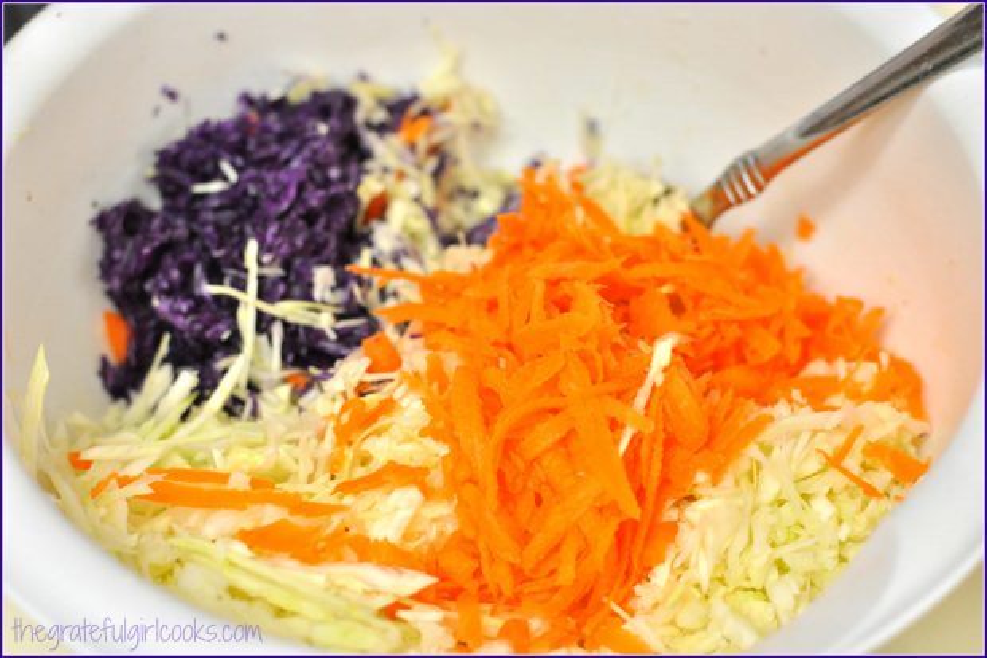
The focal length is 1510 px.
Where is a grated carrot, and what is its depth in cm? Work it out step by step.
Location: (588, 386)
Opposite edges: (435, 558), (779, 252)
Apparent size = sqrt((779 - 435)^2 + (558 - 252)^2) = 460 px
Physical size ≈ 10.0 cm
Depth = focal length * physical size / apparent size = 1510 * 10.0 / 460 = 32.8 cm
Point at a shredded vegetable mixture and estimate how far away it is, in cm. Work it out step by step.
Location: (505, 423)
Opposite edges: (21, 442), (919, 403)
Apparent size = sqrt((919 - 21)^2 + (442 - 403)^2) = 899 px
Physical size ≈ 19.4 cm
Depth = focal length * physical size / apparent size = 1510 * 19.4 / 899 = 32.6 cm
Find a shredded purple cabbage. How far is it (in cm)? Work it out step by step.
Location: (230, 209)
Opposite edges: (102, 362), (411, 94)
Apparent size = sqrt((411 - 102)^2 + (362 - 94)^2) = 409 px
Physical size ≈ 10.4 cm
Depth = focal length * physical size / apparent size = 1510 * 10.4 / 409 = 38.4 cm
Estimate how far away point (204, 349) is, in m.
0.378
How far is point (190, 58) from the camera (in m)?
0.387
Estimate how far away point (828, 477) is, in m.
0.326
